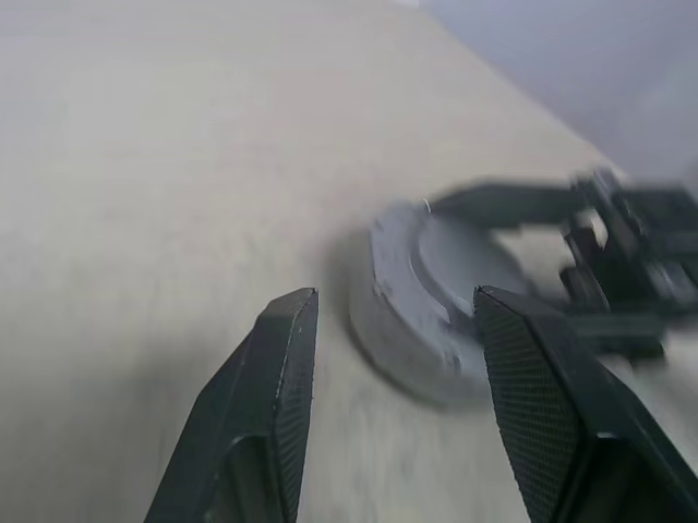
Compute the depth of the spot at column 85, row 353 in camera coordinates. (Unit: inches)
5.0in

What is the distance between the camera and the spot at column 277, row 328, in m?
0.077m

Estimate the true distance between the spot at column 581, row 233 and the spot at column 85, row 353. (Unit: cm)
19.0cm

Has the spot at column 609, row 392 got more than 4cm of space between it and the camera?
yep

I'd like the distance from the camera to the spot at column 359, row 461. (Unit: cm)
13.5cm

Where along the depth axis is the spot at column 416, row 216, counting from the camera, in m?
0.182m

